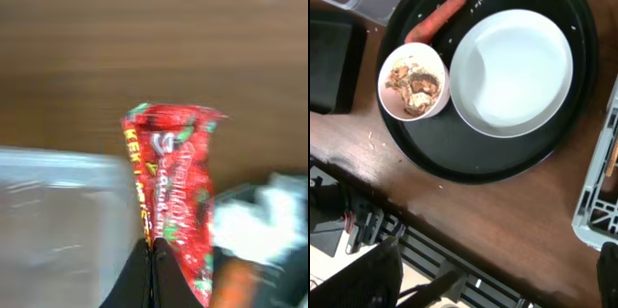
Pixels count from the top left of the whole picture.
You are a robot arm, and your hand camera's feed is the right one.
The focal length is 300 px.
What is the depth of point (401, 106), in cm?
47.3
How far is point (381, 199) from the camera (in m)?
0.522
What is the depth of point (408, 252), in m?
0.476
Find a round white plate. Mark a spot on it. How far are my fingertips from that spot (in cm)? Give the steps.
Where the fingertips would meet: pixel (494, 257), depth ≈ 9.5 cm
Round white plate: pixel (511, 72), depth ≈ 44.6 cm
Forward = object depth − fingertip depth = 44.6 − 9.5 = 35.1 cm
Right of the fingertips ≈ 2.6 cm
Down from the fingertips ≈ -14.8 cm
Straight-line distance = √(forward² + right² + down²) = √(35.1² + 2.6² + (-14.8)²) = 38.2 cm
